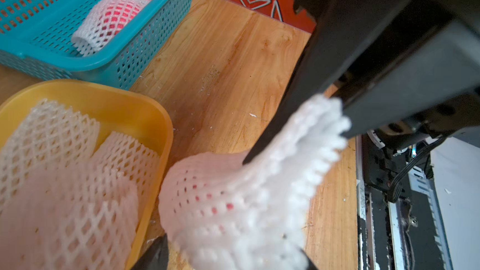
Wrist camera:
1. Bucketing x into two bins where bin 0 is the left half, which does the part of the blue basket @ (18, 18) fall in, column 1 or column 0?
Options: column 1 | column 0
column 0
2. After a quarter turn to the right, which edge would the blue basket @ (18, 18) be closer to, the top or bottom?
Options: bottom | top
top
